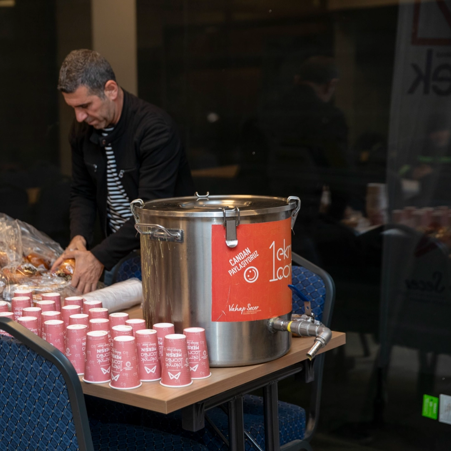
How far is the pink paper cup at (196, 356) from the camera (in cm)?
144.2
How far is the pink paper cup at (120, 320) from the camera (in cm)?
160.4
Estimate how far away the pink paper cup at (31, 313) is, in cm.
168.8
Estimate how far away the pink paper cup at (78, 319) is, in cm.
159.5
